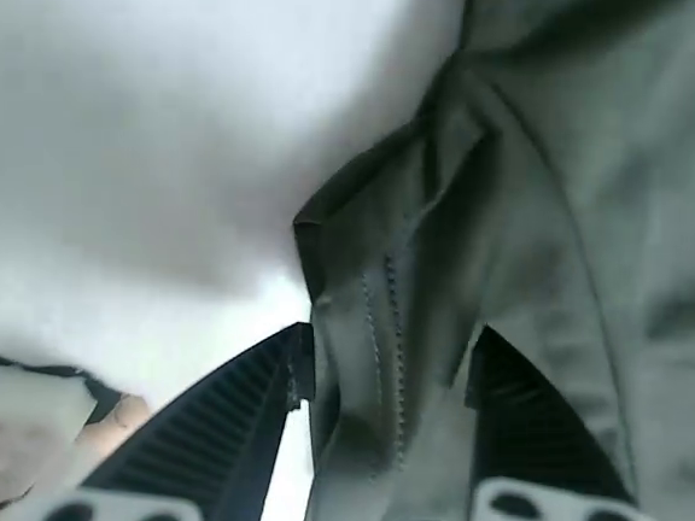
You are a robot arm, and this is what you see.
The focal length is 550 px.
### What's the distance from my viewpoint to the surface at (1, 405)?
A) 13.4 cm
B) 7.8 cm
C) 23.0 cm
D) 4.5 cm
A

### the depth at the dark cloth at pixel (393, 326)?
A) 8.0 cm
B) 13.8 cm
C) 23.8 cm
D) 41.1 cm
B

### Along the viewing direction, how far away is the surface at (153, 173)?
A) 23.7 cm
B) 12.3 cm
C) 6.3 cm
B

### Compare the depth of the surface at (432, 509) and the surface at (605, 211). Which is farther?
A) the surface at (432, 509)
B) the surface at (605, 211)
A

